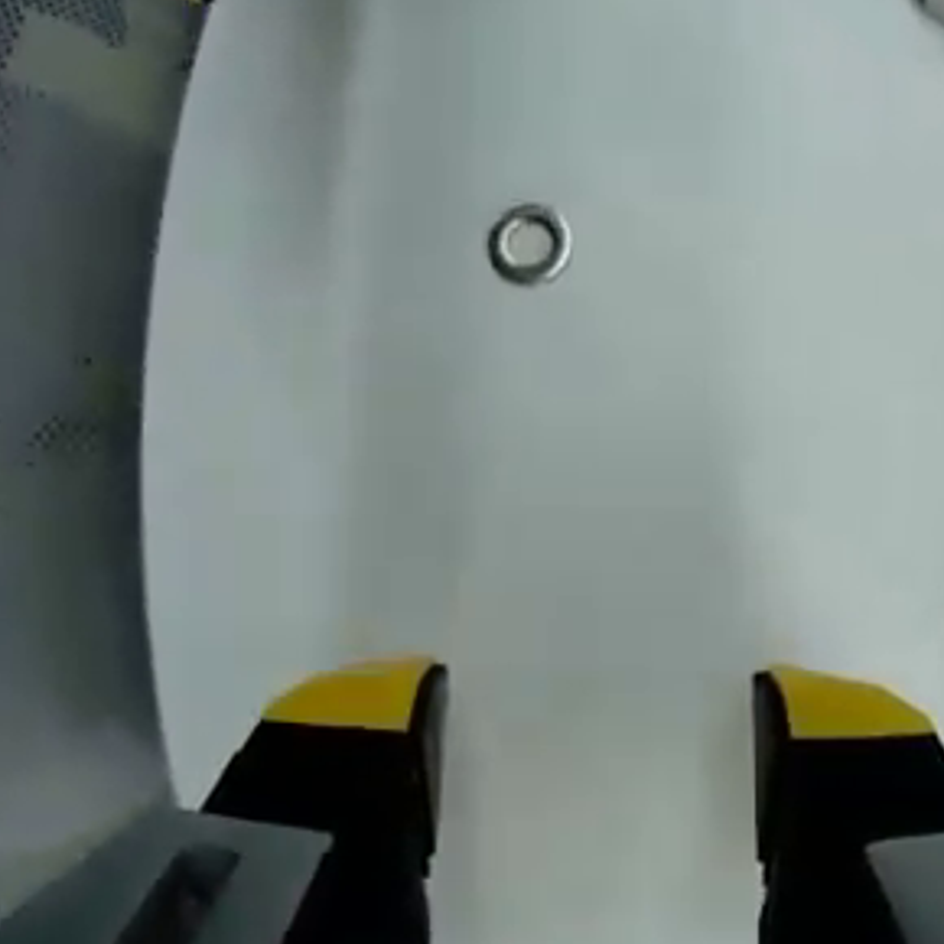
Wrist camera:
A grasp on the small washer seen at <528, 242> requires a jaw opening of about 1.9 centimetres.
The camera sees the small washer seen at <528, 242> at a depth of 16.0 centimetres.
